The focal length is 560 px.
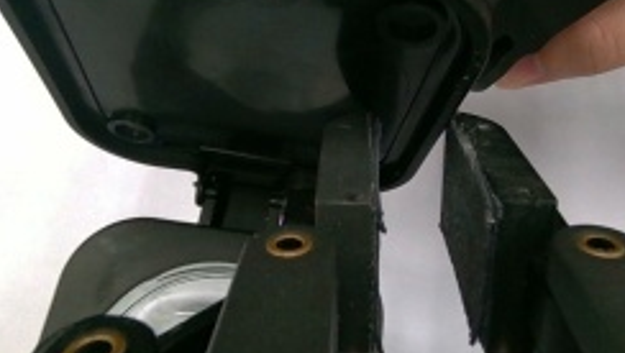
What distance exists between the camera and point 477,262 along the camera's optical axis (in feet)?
0.282

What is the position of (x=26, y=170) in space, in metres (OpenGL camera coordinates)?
(-0.110, 0.003, -0.223)

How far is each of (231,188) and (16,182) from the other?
13.6cm

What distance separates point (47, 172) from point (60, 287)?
5.08 inches

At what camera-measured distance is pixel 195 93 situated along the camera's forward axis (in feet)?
0.287

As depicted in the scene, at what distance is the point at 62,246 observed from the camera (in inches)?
8.36

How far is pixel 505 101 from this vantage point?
255 mm

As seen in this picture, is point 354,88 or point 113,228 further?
point 113,228

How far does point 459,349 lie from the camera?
0.209m

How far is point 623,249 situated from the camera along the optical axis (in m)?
0.070

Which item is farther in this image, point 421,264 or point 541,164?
point 541,164

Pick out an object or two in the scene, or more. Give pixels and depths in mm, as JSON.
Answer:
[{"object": "black lid", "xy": [234, 37], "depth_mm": 74}]

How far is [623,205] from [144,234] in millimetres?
213

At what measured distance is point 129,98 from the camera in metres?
0.091

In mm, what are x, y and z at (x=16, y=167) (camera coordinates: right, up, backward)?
(-113, 4, -222)

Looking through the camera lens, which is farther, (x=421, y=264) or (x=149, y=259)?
(x=421, y=264)

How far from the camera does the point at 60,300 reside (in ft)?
0.352

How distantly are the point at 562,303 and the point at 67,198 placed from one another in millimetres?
196
